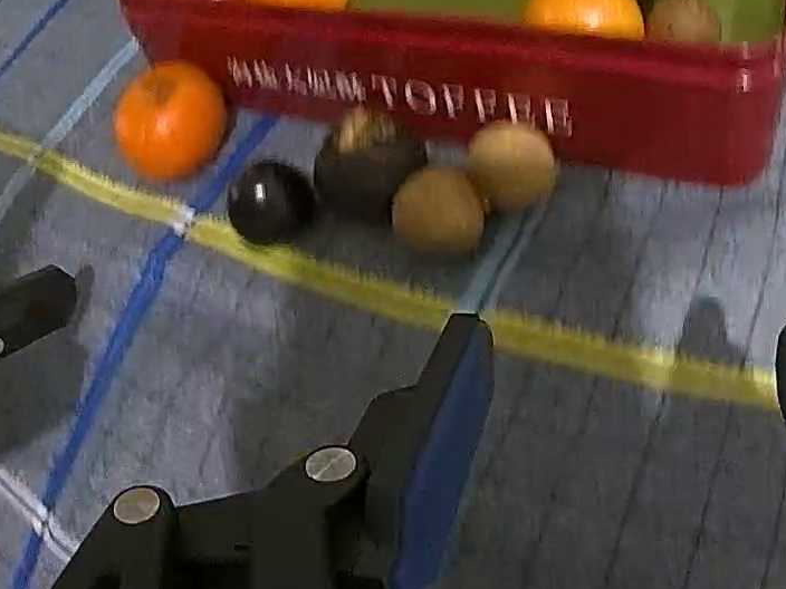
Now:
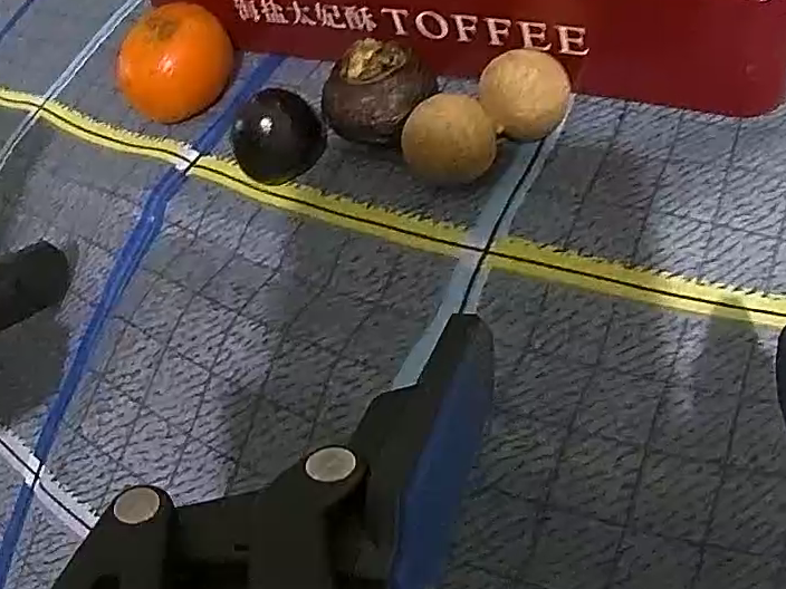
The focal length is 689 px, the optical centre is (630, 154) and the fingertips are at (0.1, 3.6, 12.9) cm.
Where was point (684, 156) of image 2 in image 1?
[666, 230]
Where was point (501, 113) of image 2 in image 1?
[488, 188]
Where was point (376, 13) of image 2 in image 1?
[366, 82]
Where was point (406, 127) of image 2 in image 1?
[397, 202]
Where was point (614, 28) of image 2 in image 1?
[598, 107]
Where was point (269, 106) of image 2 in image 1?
[263, 175]
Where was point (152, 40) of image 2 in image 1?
[148, 102]
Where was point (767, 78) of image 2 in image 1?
[748, 152]
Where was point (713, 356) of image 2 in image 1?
[691, 427]
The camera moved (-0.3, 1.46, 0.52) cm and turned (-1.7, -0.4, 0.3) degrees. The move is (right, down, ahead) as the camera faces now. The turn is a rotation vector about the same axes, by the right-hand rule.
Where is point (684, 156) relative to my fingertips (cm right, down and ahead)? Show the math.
Same point in image 1: (666, 230)
Lens distortion: small
Corrected for the turn = (666, 230) rotated by (1.7, 0.4, -0.3) degrees = (671, 209)
Disparity in y = 209 − 156 = 53 px
Pixels from centre = 209 − 154 = 55 px
Depth = (focal length × move down − pixels from centre × move ahead) ÷ disparity = (689 × 1.46 − 55 × 0.52) ÷ 53 = (1005.94 − 28.6) ÷ 53 = 977.34 ÷ 53 = 18.4 cm
Right of the camera = (x − centre x) × depth ÷ focal length = (684 − 630) × 18.4 ÷ 689 = 1.4 cm
Down from the camera = (y − centre y) × depth ÷ focal length = (156 − 154) × 18.4 ÷ 689 = 0.1 cm
From the fingertips = (right, down, depth) − fingertips = (1.4, 0.1, 18.4) − (0.1, 3.6, 12.9) = (1.3, -3.5, 5.5) cm
If I closed now, would that point be between the fingertips? no
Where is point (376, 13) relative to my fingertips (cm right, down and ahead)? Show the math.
Same point in image 1: (366, 82)
Lens distortion: too large to triangulate
Depth by eye ≈ 18.6 cm
Right of the camera ≈ -7.3 cm
Down from the camera ≈ -4.1 cm
From the fingertips = (right, down, depth) − fingertips = (-7.3, -4.1, 18.6) − (0.1, 3.6, 12.9) = (-7.4, -7.7, 5.7) cm
If I closed now, would that point be between the fingertips? no
